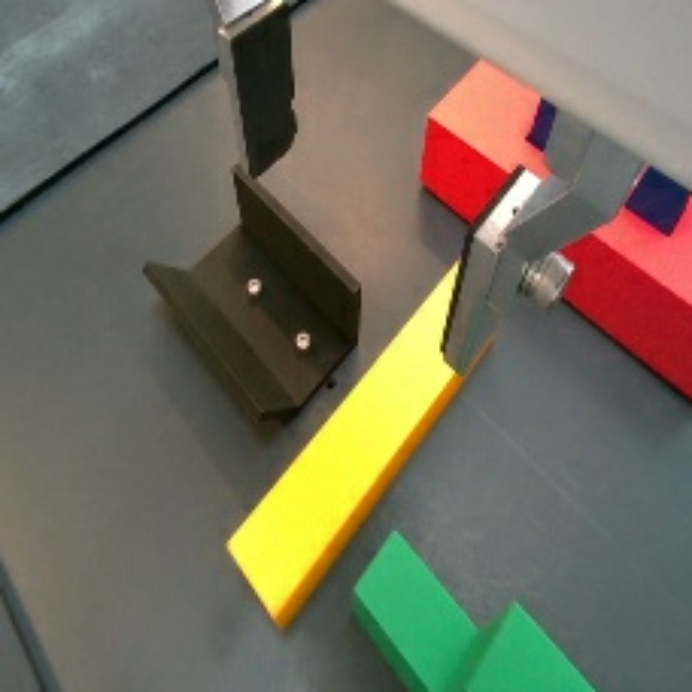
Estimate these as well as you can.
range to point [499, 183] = 13.1 inches
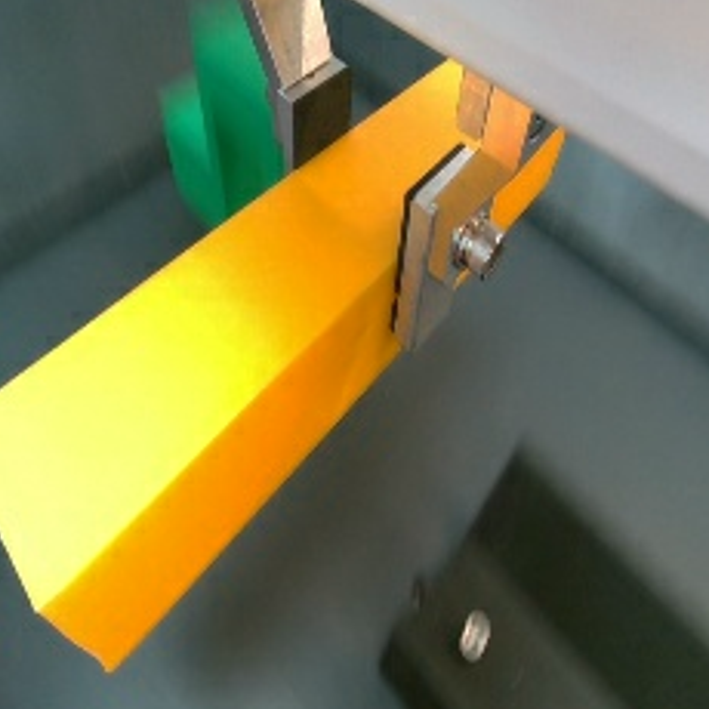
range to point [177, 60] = 13.2 inches
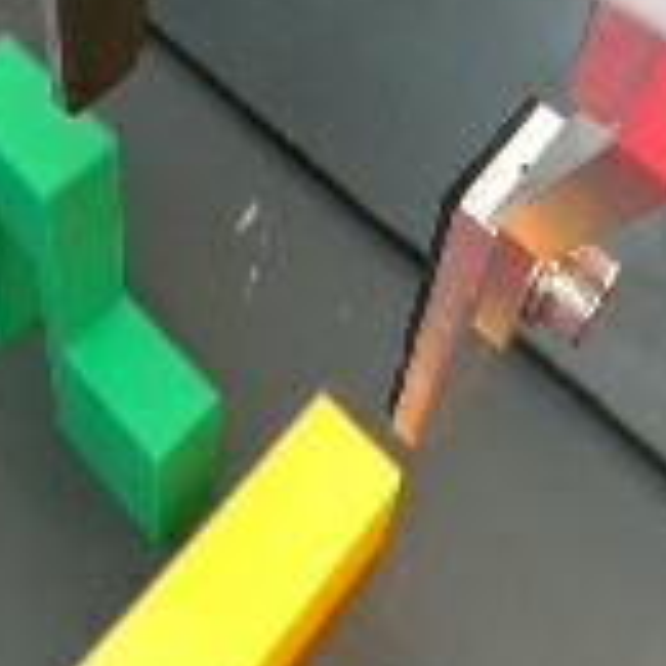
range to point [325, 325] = 14.3 inches
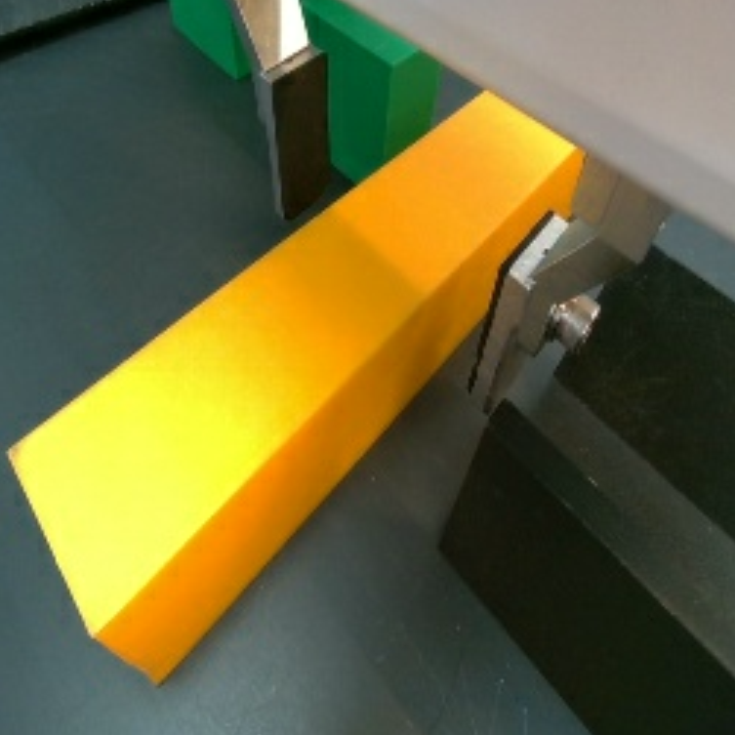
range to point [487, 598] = 4.6 inches
